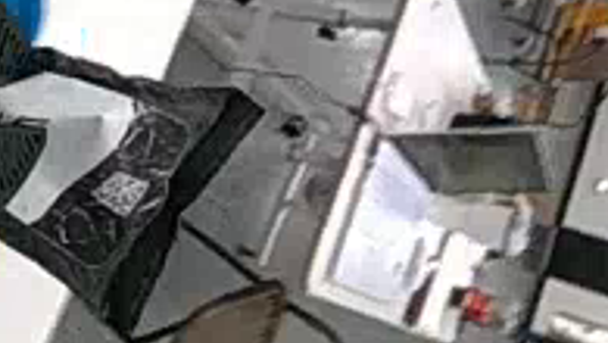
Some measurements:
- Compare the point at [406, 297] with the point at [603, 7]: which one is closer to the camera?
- The point at [406, 297].
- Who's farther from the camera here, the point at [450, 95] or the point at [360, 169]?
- The point at [450, 95].
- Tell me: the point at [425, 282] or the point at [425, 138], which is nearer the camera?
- The point at [425, 138].
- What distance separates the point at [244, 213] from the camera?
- 223 centimeters.
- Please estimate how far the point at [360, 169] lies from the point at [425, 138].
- 13 centimeters.
